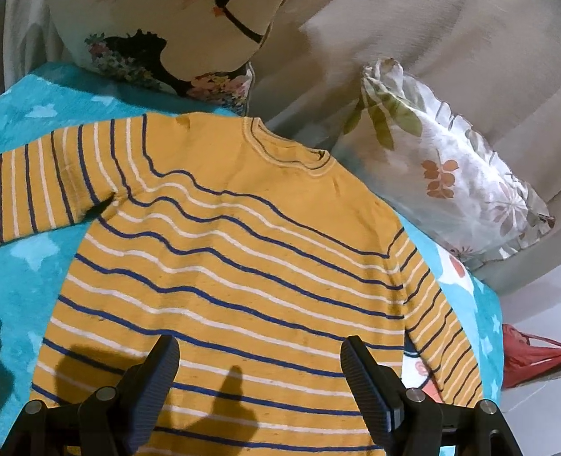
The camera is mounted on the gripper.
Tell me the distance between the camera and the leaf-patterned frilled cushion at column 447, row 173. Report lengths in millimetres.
363
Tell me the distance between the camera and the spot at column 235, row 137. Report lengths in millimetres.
356
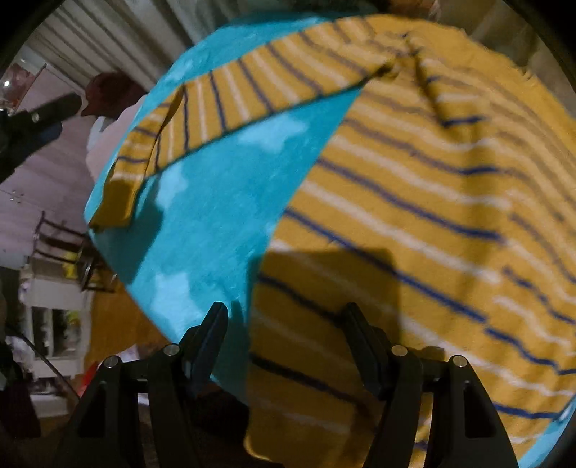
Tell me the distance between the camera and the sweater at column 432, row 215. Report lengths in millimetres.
109
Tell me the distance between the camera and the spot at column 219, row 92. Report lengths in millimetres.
192
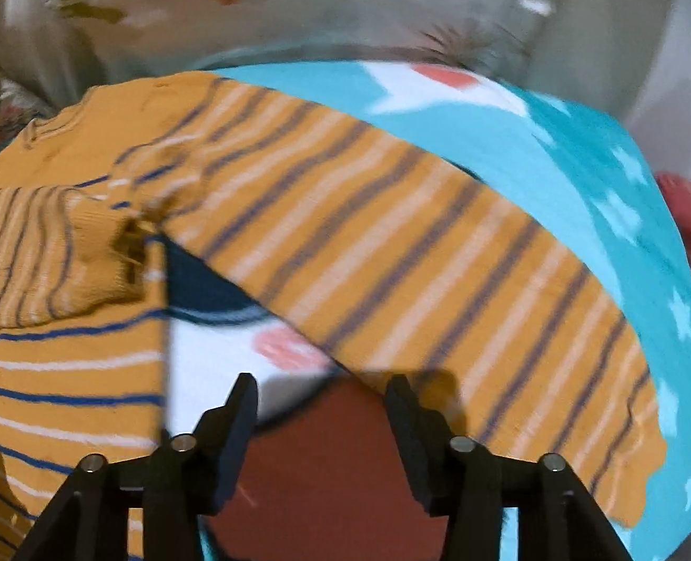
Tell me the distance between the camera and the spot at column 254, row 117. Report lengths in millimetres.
201
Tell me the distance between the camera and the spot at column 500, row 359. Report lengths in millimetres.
140
